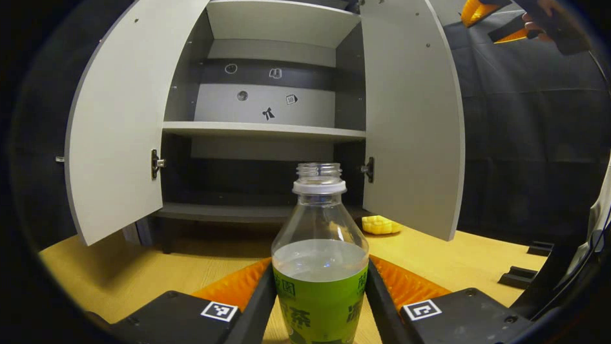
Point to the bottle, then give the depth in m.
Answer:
(319, 269), 0.100 m

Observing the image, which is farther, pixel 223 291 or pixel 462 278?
pixel 462 278

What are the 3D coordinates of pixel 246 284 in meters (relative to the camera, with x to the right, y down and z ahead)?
(-0.035, 0.075, 0.100)

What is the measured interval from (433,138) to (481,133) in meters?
1.132

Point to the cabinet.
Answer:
[282, 93]

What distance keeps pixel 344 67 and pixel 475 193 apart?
1.162m

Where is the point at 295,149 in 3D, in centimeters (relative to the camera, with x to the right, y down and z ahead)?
(-3.5, -8.8, 69.7)

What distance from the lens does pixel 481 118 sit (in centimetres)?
90.6

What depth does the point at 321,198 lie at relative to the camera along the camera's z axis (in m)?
0.116

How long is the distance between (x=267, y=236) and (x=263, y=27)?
2.631 ft

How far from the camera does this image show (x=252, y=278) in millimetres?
109

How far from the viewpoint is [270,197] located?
610 mm

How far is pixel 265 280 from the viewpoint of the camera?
0.352 ft

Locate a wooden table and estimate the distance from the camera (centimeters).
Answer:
(475, 255), 36.9 centimeters

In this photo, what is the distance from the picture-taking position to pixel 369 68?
0.438 metres

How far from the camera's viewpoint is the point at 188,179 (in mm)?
591

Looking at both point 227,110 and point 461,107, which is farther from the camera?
point 227,110

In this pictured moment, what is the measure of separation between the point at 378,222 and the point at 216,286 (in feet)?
1.814

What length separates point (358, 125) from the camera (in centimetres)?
53.9

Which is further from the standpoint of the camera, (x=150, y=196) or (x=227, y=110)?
(x=227, y=110)
